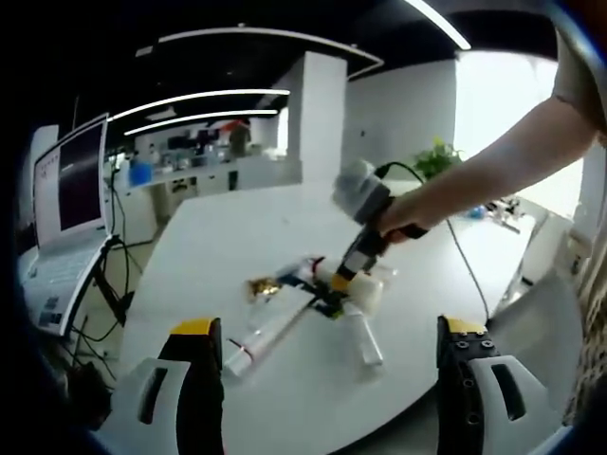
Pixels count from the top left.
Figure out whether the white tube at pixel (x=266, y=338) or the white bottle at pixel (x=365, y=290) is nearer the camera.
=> white tube
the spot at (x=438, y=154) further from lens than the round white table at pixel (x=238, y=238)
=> yes
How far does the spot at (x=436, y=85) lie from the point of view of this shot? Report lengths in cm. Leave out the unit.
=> 182.8
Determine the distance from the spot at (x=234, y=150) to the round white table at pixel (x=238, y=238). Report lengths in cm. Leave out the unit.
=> 367.4
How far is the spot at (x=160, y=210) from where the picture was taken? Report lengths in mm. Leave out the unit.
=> 2220
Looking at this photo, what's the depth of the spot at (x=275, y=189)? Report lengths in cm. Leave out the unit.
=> 108.4
